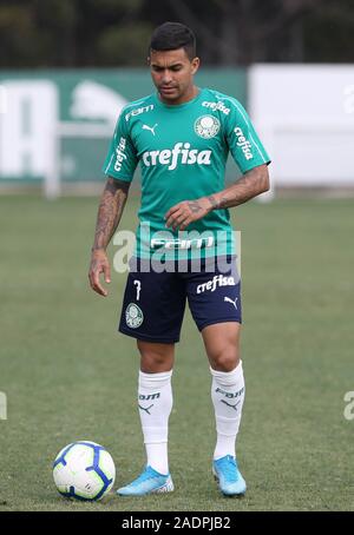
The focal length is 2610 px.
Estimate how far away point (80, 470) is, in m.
11.40
